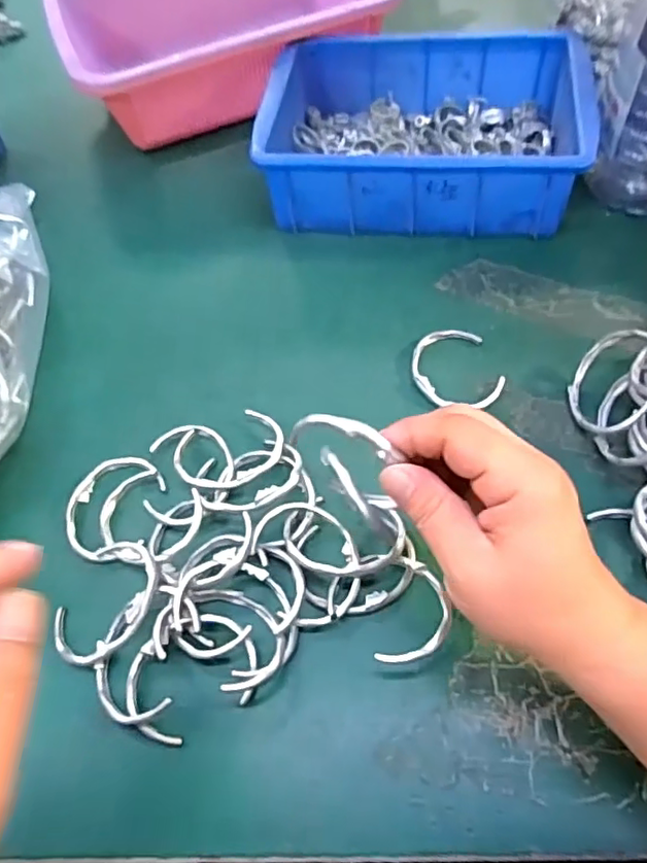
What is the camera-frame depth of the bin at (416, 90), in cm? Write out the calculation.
Edges: (251, 133), (600, 133)
Physical span across the line of sight ≈ 28.2 cm
Apparent span = 600 - 251 = 349 px
Focal length ≈ 610 px
Depth = focal length × physical span / apparent span = 610 × 28.2 / 349 = 49.3 cm
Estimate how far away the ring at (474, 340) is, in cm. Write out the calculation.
Edges: (411, 376), (504, 376)
Physical span across the line of sight ≈ 6.2 cm
Apparent span = 504 - 411 = 93 px
Depth = focal length × physical span / apparent span = 610 × 6.2 / 93 = 40.7 cm
